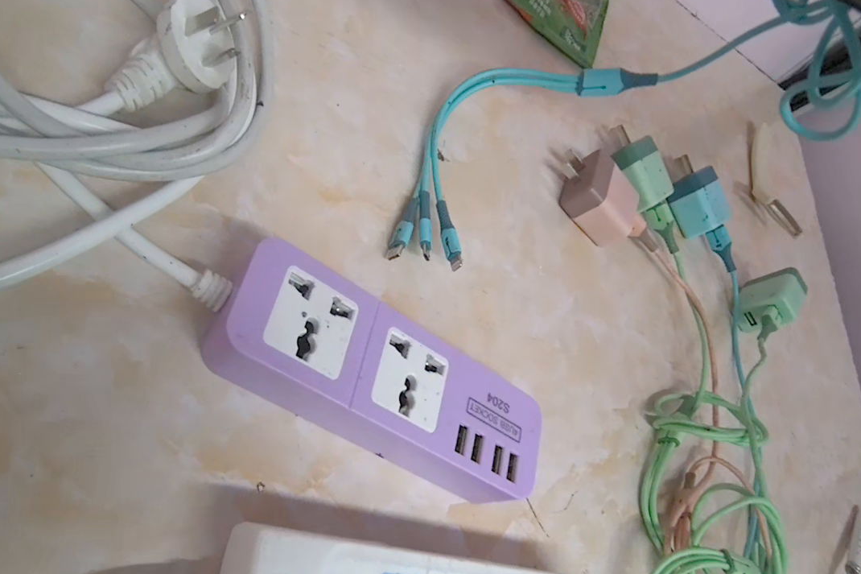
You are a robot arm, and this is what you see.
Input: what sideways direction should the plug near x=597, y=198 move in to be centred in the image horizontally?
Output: Left
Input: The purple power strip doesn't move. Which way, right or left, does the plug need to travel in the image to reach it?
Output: Left
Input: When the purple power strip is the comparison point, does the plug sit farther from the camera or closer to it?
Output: Farther
